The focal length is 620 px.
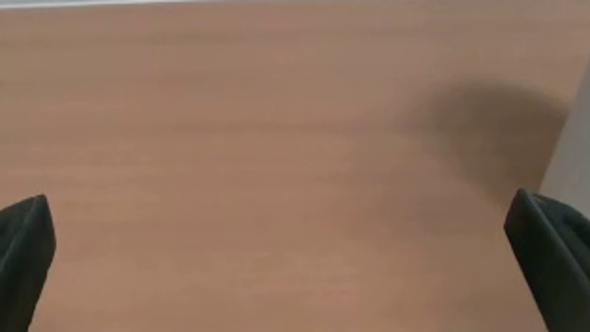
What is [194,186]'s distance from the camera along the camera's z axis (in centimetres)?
51.2

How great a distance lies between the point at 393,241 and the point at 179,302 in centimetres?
16.8

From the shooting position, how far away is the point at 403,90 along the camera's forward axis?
2.159 ft

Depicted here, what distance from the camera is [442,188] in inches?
20.59

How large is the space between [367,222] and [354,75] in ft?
0.80

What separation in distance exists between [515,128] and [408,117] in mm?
100

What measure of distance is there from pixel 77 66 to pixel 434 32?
42.8 cm

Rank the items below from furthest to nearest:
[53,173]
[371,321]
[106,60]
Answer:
[106,60] → [53,173] → [371,321]

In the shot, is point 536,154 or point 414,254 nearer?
point 414,254

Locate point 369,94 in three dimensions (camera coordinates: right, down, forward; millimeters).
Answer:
(74, -71, 652)

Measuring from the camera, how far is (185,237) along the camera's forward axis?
0.46 metres

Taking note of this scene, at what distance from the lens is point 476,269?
1.457ft

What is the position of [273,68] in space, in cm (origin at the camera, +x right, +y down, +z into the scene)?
(-2.6, -10.6, 69.4)

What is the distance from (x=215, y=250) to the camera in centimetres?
44.9

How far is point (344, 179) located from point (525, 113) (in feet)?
0.71

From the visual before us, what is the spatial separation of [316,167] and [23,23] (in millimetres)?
479

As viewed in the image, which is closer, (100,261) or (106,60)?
(100,261)

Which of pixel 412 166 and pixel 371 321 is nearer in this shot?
pixel 371 321

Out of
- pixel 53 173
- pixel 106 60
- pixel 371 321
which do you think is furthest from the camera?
pixel 106 60

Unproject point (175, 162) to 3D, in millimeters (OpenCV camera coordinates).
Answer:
(-107, -3, 539)

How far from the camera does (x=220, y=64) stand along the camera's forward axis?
2.294 feet

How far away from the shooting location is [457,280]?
43.5cm

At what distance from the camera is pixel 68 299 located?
40.1cm
